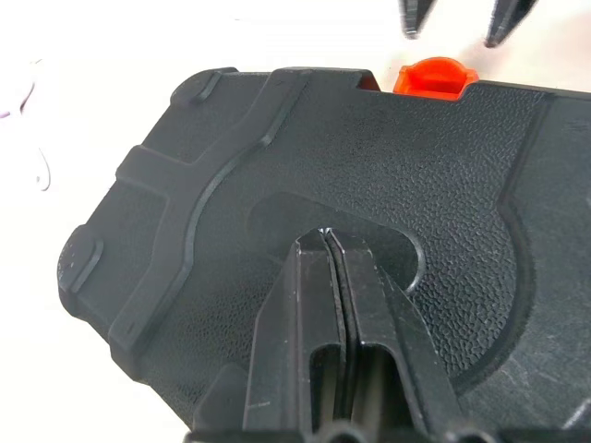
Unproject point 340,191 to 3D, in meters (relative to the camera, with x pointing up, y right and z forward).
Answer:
(0.010, 0.014, 0.116)

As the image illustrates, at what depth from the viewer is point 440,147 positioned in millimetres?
109

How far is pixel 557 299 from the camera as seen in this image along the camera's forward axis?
0.272ft

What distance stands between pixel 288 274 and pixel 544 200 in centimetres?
6.9

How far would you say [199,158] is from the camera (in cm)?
15.0

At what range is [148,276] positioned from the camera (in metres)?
0.135

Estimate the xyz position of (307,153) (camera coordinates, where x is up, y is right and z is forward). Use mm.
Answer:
(24, 4, 128)

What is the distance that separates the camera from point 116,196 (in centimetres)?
16.9

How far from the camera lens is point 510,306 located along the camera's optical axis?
0.276ft

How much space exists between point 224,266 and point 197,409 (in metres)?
0.043

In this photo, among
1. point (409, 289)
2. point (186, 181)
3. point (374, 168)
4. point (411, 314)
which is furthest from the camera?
point (186, 181)

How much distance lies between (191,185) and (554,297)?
122 millimetres

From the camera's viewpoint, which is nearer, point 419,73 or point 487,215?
point 487,215

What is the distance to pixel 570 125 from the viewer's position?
0.101m

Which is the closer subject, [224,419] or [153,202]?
[224,419]

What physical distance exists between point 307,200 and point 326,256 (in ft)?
0.130

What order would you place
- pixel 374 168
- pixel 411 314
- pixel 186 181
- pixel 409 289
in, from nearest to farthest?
pixel 411 314 → pixel 409 289 → pixel 374 168 → pixel 186 181

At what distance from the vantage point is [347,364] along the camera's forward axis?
61 mm

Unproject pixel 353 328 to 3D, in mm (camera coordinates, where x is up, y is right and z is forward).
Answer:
(-18, 10, 62)

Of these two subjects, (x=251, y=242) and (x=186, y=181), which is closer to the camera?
(x=251, y=242)

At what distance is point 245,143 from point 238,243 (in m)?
0.041

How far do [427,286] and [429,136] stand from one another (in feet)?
0.158

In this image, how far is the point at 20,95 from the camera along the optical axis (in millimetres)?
380
